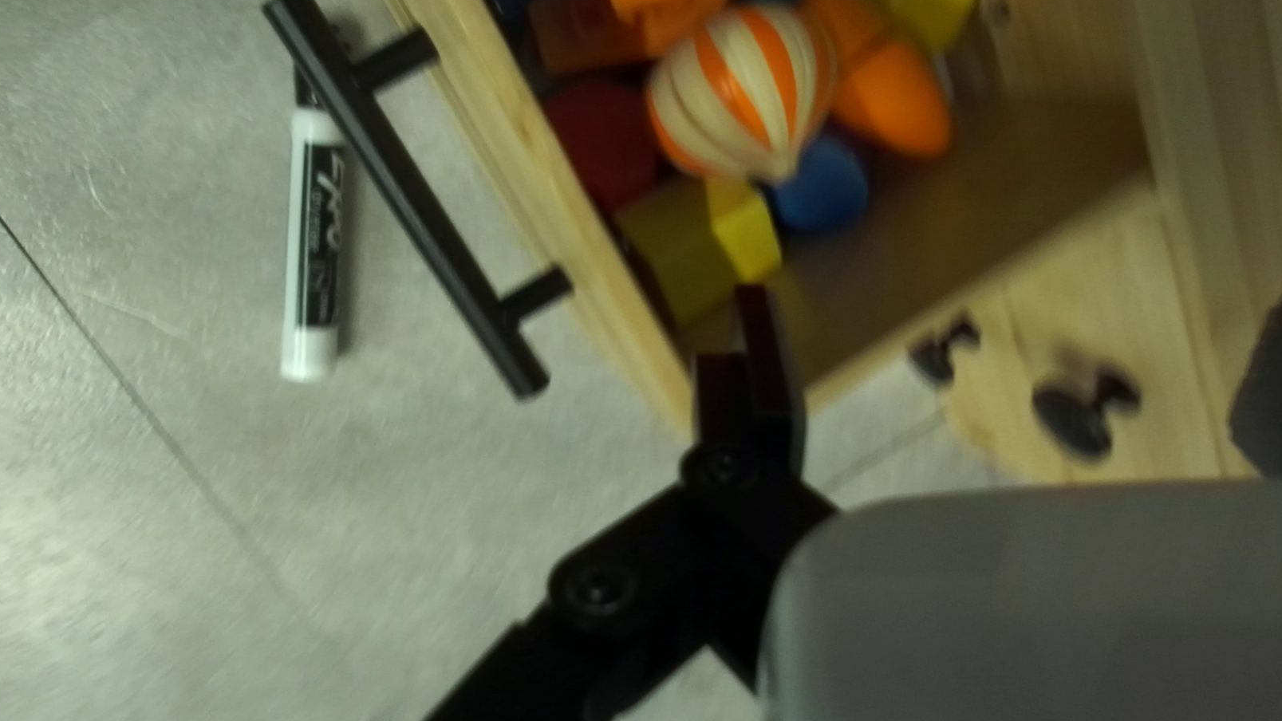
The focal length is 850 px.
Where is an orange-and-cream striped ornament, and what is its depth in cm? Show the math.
Position in the image: (744, 80)
Edge pixels: (650, 80), (832, 100)
Apparent size = √((832 − 650)² + (100 − 80)²) = 183 px
Actual size ≈ 5.1 cm
Depth = focal length × actual size / apparent size = 850 × 5.1 / 183 = 23.7 cm
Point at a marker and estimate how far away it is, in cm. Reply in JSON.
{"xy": [313, 242], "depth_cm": 28.7}
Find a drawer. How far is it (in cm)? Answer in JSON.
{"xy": [1047, 151], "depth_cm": 26.4}
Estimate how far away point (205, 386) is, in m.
0.302
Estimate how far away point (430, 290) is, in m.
0.321
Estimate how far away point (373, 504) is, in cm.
33.4
